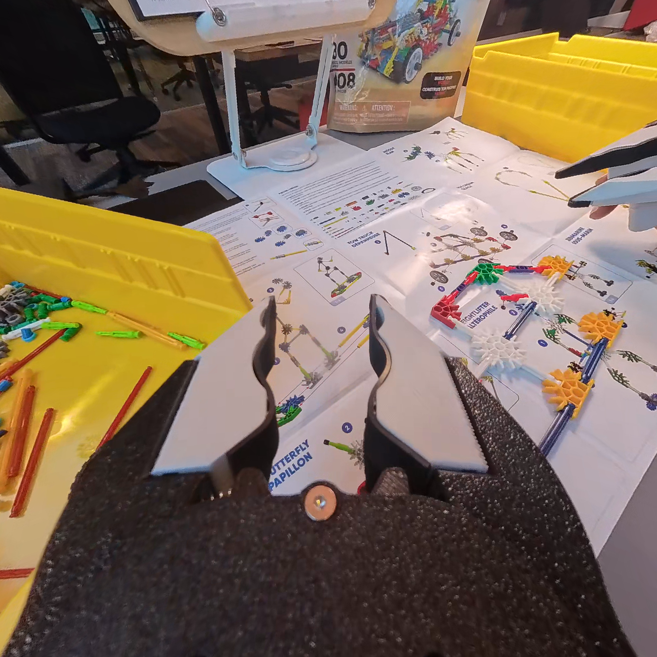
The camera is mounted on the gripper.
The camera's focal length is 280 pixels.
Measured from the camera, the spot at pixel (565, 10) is 739 millimetres away.
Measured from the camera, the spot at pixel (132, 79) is 1548 millimetres away.
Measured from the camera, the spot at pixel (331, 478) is 164 millimetres away.
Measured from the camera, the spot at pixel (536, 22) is 2330 millimetres away.
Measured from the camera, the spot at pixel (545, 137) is 410 millimetres away.
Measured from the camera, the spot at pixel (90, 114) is 1425 millimetres away.
